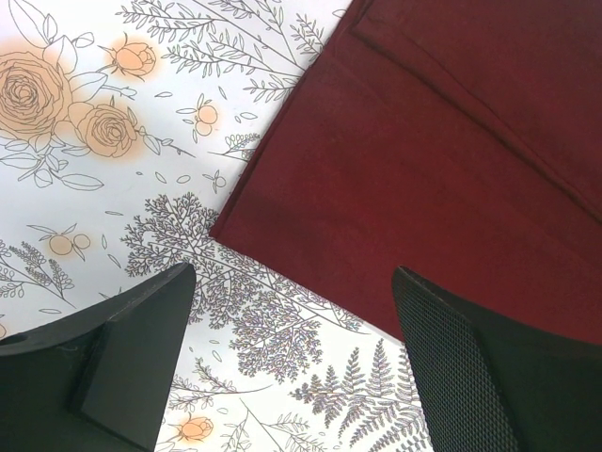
Moving the maroon cloth seen at 434,148 which way, right or left, would make it less off-centre in the picture?
(1) right (2) left
Answer: 2
If this image were split down the middle into two tiles, which tile would lack the part of the maroon cloth seen at 434,148, left or right?
(1) right (2) left
Answer: 2
